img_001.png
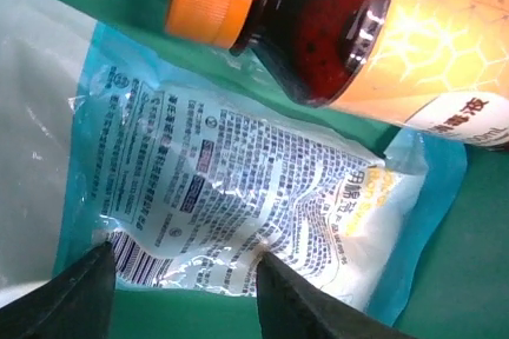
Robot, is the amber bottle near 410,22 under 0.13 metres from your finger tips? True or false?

True

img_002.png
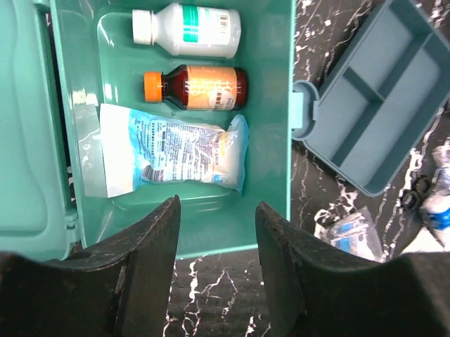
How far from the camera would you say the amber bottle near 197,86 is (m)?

Approx. 0.261 metres

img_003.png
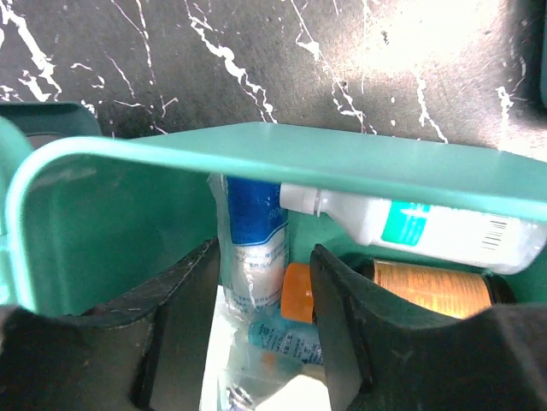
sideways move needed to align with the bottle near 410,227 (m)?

Right by 0.057 metres

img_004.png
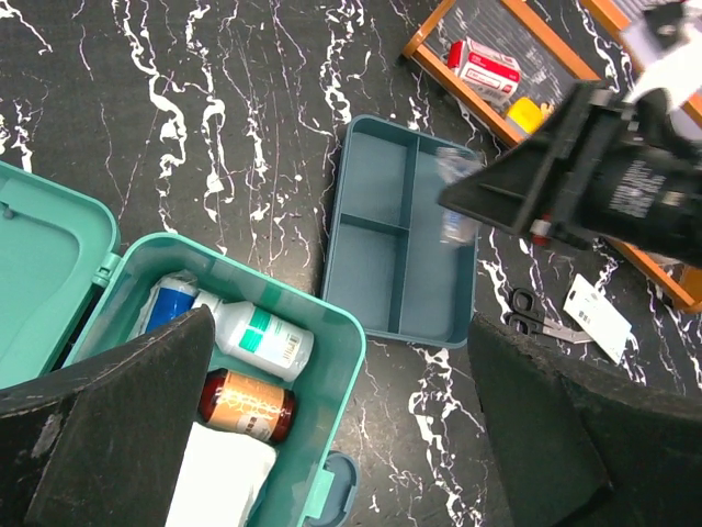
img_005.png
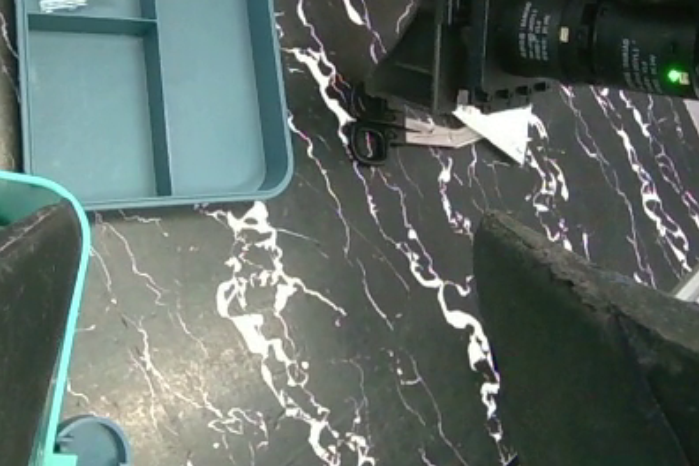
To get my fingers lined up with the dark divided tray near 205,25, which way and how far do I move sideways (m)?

Left by 0.048 metres

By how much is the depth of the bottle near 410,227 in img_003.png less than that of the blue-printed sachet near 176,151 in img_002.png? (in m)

0.161 metres

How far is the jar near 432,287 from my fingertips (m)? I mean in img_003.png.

Approx. 0.075 metres

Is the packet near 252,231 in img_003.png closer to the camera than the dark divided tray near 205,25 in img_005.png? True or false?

True

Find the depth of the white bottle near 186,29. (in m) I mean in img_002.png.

Approx. 0.249 metres

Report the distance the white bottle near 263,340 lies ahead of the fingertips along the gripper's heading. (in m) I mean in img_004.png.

Approx. 0.090 metres

